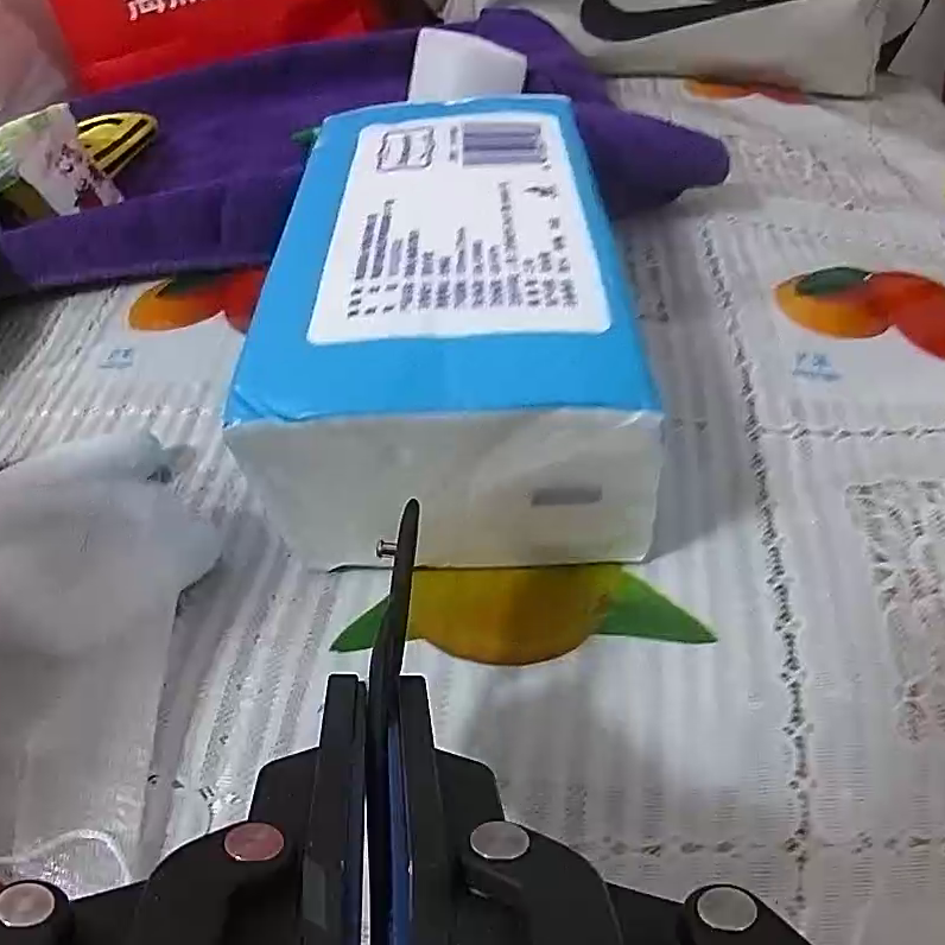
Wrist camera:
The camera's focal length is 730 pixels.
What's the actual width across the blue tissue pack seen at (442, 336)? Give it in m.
About 0.084 m.

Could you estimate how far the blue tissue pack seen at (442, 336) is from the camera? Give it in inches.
About 5.8 in.

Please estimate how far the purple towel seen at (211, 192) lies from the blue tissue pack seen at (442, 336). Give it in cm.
About 16.6 cm.

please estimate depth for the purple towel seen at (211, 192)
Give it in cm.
About 26.3 cm.

